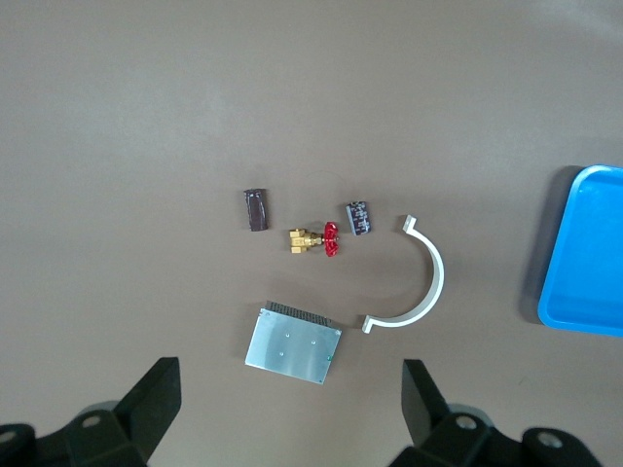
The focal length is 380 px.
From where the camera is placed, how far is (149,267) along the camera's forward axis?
59.5 cm

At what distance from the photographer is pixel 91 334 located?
61.3 centimetres

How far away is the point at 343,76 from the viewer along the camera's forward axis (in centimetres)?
54.8

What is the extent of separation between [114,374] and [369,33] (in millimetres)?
673

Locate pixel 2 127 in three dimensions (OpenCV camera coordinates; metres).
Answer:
(-0.454, -0.160, 0.545)

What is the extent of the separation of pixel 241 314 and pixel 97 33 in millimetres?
461

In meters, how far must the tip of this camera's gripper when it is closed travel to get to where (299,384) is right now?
0.515

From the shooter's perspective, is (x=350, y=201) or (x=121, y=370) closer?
(x=350, y=201)

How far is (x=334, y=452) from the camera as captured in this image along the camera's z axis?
0.671m

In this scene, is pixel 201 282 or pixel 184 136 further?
pixel 201 282

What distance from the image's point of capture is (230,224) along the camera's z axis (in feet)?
1.921

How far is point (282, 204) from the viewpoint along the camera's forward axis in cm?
58.2

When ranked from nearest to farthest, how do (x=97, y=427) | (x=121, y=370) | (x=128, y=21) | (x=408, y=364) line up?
1. (x=97, y=427)
2. (x=408, y=364)
3. (x=128, y=21)
4. (x=121, y=370)

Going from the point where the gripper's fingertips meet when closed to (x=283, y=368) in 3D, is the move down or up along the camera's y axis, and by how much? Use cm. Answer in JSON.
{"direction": "down", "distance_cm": 14.4}

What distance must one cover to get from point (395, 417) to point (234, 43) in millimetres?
661

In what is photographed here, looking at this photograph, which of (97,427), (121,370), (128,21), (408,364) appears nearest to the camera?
(97,427)

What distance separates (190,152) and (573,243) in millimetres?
622

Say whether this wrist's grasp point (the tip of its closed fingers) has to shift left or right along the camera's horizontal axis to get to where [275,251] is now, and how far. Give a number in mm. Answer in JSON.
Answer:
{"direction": "left", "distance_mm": 51}

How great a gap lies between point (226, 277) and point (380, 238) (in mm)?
252

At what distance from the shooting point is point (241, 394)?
64.3cm

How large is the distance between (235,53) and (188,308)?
0.396 m

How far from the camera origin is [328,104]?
1.822 ft

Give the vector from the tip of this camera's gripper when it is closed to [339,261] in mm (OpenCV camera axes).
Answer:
(50, -25, 439)

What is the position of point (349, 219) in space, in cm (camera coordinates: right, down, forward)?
(5.3, -2.8, 56.8)

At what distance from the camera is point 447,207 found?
0.591 metres

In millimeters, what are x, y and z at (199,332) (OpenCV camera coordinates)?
(-190, 156, 619)
